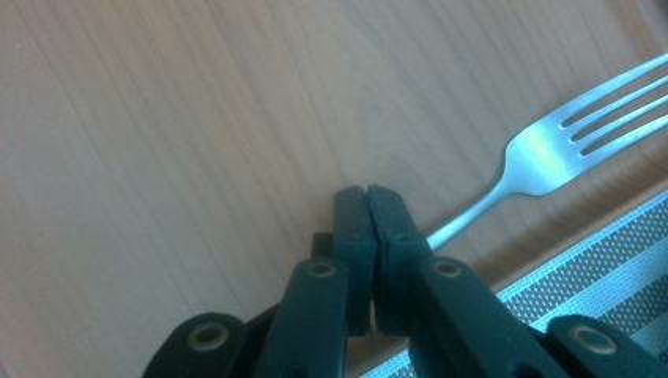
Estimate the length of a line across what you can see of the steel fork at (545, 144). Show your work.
Actual span ≈ 2.5 cm
Opposite edges: (533, 123), (567, 182)
Span in the image = √((567 − 533)² + (182 − 123)²) = 68 px
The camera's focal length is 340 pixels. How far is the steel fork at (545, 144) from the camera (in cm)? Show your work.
Depth = focal length × actual span ÷ span in the image = 340 × 2.5 ÷ 68 = 12.5 cm
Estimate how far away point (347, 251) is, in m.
0.074
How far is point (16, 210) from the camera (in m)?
0.116
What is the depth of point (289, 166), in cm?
12.2
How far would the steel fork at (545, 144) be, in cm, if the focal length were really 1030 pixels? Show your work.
Depth = focal length × actual span ÷ span in the image = 1030 × 2.5 ÷ 68 = 37.9 cm
